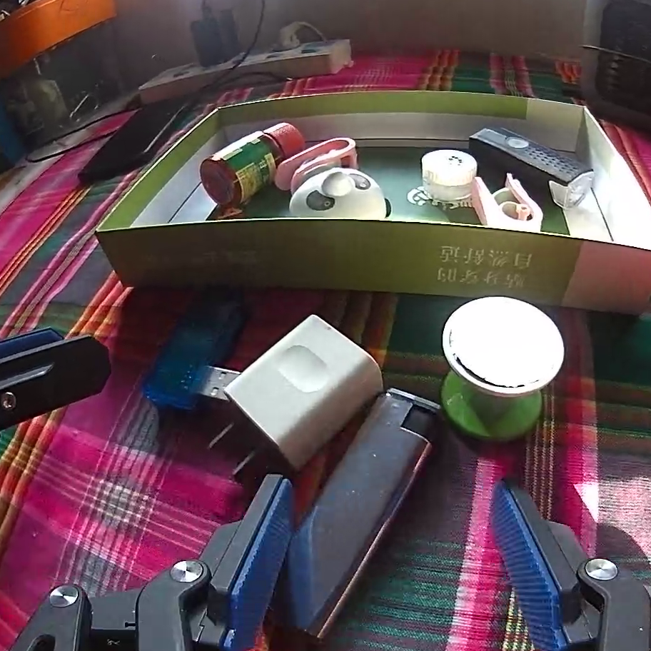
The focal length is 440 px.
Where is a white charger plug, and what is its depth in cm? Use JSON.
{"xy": [303, 392], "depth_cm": 12.5}
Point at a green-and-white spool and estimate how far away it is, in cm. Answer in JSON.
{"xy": [500, 367], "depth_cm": 11.3}
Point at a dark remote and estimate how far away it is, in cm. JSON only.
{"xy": [532, 161], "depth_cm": 19.0}
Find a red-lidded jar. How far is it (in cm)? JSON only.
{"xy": [248, 170], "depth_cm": 19.8}
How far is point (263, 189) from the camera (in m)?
0.222
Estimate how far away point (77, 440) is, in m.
0.141
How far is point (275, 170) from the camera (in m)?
0.213
